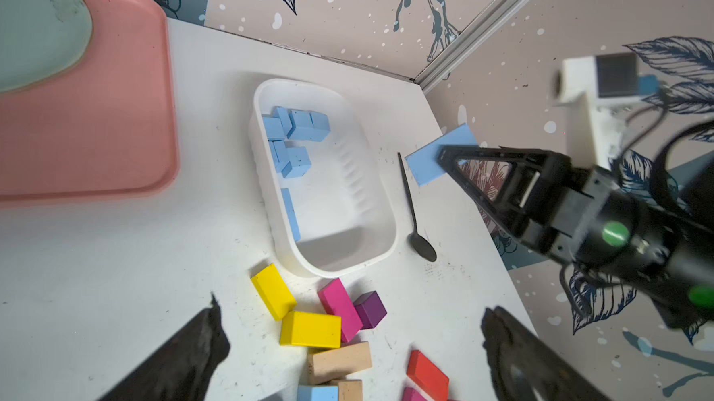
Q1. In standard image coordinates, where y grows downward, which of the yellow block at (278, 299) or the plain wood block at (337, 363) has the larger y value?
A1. The plain wood block.

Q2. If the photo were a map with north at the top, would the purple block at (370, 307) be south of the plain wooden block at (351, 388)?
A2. No.

